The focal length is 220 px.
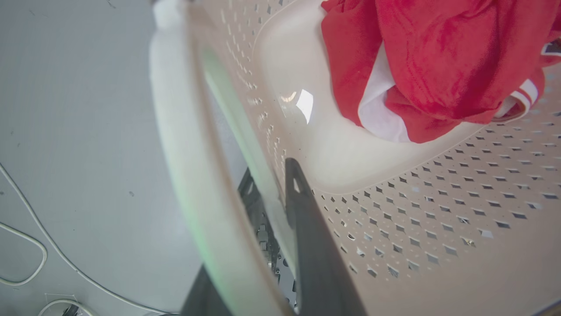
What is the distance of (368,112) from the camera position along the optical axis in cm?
21.7

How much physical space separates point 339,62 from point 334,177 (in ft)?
0.41

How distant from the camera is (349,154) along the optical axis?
25.1 cm

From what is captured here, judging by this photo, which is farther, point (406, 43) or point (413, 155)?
point (413, 155)

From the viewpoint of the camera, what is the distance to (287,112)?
0.763 ft

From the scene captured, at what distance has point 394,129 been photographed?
223mm

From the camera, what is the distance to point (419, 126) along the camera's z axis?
8.45 inches

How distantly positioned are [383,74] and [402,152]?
10.6cm

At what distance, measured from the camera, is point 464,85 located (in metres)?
0.18

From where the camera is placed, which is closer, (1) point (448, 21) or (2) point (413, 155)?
(1) point (448, 21)

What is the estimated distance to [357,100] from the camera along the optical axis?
0.21m

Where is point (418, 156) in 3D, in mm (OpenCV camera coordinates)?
(165, 6, 253)

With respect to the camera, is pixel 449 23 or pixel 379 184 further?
pixel 379 184

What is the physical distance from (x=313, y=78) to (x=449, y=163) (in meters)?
0.18

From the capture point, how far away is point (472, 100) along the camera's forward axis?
18.0 cm

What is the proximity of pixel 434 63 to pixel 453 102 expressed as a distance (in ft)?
0.13

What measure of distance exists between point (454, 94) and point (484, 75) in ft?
0.08

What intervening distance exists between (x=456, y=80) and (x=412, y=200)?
0.12 meters

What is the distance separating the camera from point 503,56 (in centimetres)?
15.8

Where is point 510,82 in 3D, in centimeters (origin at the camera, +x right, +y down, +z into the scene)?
(18.5, -5.6, 16.3)

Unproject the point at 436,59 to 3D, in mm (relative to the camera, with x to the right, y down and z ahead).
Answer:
(131, -78, 175)
